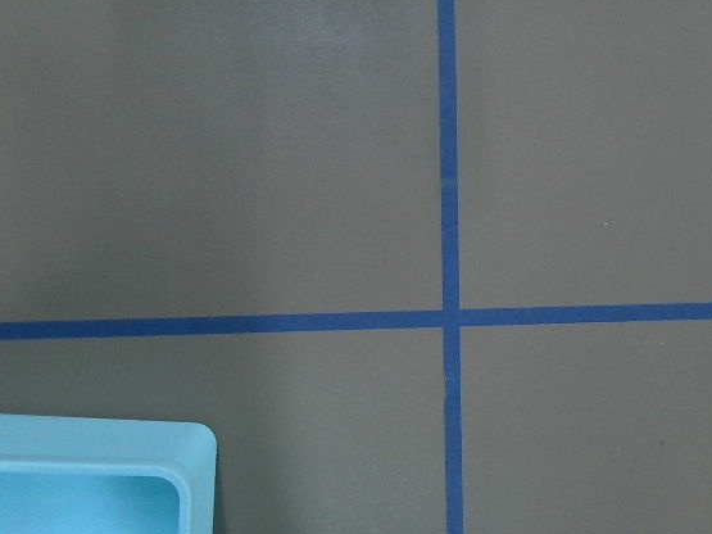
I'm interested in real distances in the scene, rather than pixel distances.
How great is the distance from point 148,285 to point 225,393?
3.00 inches

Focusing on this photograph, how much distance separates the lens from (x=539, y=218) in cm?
34.9

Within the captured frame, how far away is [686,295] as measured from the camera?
0.35 metres

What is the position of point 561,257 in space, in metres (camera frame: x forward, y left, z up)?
(0.350, -0.122, 0.006)

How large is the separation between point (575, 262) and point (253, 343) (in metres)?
0.20

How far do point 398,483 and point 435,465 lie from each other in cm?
2.4

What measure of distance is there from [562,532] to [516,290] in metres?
0.15

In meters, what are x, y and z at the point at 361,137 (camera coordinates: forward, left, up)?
(0.345, -0.003, 0.075)

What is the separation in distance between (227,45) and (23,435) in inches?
9.18

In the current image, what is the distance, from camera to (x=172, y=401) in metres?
0.34

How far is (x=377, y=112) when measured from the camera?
345mm

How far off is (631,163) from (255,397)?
0.26 m

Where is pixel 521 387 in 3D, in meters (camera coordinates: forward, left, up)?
(0.350, -0.098, -0.071)

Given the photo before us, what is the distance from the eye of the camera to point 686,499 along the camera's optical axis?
354mm

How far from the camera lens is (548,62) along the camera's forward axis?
0.35 m

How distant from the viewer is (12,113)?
0.34 meters

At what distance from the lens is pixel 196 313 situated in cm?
34.2

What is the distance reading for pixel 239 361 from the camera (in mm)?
343
